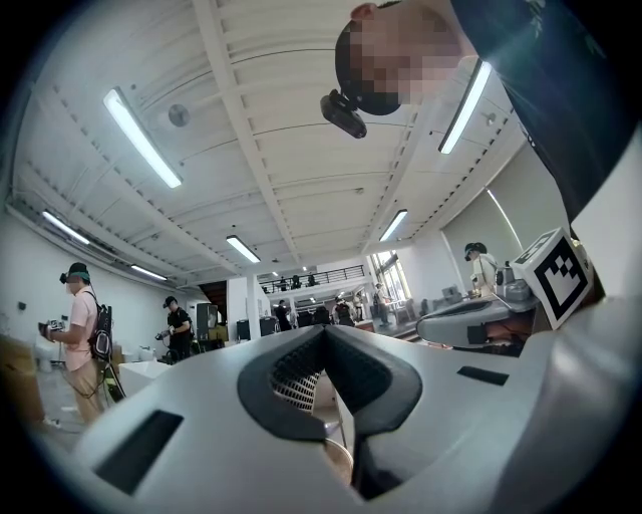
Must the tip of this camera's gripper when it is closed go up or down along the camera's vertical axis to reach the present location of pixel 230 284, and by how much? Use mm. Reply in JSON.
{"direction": "down", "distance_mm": 989}

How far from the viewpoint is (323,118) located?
1.271 metres

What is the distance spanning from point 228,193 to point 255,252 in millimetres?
2087

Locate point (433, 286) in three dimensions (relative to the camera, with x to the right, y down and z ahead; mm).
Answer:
(3585, 1056, 4113)

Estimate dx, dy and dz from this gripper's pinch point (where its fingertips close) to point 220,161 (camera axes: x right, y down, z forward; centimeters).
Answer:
(-121.5, -115.9, 132.7)

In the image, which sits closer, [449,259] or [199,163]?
[199,163]

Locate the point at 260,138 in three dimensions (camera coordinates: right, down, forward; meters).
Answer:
(-0.659, -1.250, 1.332)

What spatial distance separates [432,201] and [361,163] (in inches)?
92.39

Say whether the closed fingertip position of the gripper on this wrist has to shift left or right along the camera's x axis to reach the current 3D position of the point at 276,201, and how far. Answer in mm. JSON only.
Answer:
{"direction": "left", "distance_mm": 712}

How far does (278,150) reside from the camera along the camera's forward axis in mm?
1520

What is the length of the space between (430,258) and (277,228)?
14.996 feet

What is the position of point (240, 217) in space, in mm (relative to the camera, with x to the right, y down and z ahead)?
(-1432, -641, 2445)

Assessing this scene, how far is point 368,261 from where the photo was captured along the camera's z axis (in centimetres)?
699.4

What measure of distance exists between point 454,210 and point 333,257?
3.673 metres

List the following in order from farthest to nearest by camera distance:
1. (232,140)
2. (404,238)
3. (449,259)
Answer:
(404,238) > (449,259) > (232,140)

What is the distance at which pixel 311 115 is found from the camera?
4.016 ft

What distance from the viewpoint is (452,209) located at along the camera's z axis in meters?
3.119

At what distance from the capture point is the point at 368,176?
212.6 centimetres

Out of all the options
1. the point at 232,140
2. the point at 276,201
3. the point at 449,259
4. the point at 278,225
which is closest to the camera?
the point at 232,140

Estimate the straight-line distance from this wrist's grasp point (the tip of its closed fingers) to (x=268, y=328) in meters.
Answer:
4.737

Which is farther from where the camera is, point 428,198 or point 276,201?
point 428,198

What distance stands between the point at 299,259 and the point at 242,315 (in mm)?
2892

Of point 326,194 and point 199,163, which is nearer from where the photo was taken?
point 199,163

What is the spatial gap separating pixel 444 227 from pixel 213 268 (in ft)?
23.268

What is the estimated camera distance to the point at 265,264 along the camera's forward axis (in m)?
4.580

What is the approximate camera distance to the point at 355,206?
9.158 feet

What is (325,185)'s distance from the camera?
2178mm
